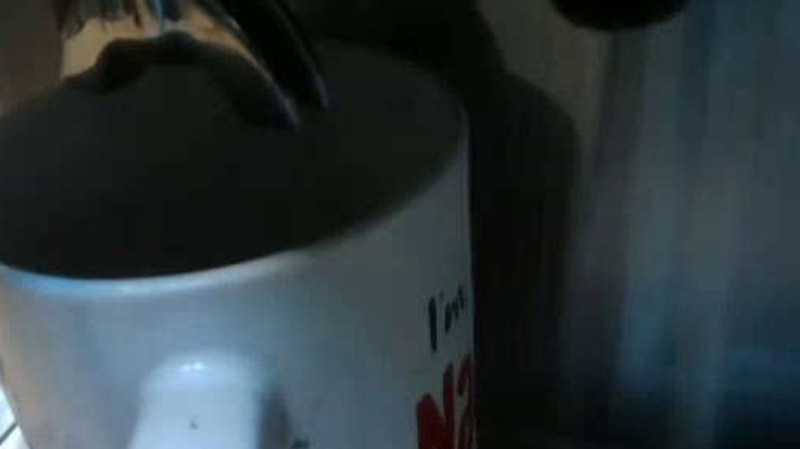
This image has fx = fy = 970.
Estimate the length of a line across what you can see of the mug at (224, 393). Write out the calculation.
Physical span ≈ 7.2 cm
Endpoints: (18, 421), (472, 361)
Span in pixels = √((472 - 18)² + (421 - 361)²) = 458 px
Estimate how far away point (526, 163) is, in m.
0.172
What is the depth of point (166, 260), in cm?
12.5
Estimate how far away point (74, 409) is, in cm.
13.7
